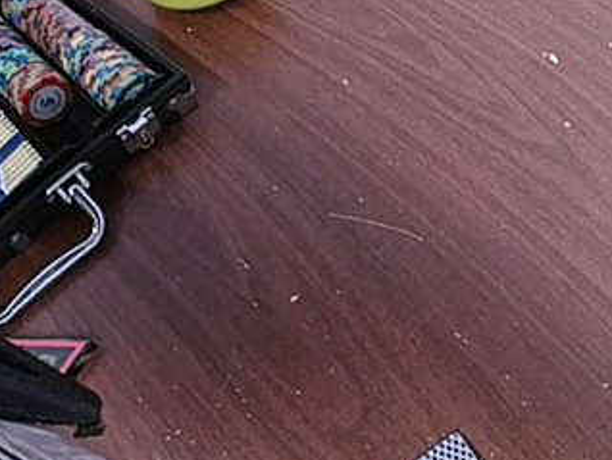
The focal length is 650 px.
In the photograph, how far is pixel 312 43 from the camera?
1.440ft

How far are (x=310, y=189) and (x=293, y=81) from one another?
8.6 centimetres

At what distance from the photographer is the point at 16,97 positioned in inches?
15.87

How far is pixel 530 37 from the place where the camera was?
0.420 meters

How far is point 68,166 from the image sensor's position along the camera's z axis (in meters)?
0.372

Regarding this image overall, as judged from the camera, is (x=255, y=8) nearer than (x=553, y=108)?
No

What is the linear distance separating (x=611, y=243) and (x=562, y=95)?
105mm

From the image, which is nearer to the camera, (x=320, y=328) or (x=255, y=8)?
(x=320, y=328)

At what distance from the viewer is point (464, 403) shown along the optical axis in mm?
311

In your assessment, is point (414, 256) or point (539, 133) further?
point (539, 133)

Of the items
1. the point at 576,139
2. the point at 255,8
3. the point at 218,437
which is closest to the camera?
the point at 218,437

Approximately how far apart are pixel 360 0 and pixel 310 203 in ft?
0.570

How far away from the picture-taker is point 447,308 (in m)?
0.337

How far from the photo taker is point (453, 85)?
0.407 m

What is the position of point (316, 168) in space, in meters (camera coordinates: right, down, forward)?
(0.006, -0.036, 0.389)

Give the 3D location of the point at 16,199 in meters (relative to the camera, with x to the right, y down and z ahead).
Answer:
(-0.173, -0.020, 0.366)

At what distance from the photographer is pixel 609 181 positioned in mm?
360

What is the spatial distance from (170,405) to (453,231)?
0.179 meters

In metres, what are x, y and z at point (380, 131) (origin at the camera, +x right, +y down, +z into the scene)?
(0.046, -0.060, 0.396)

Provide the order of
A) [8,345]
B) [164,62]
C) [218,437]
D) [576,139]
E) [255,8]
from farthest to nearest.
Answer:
[255,8] → [164,62] → [576,139] → [218,437] → [8,345]

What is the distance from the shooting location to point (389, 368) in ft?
1.066

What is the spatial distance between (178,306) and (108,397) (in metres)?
0.063

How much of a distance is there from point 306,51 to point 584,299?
240 millimetres
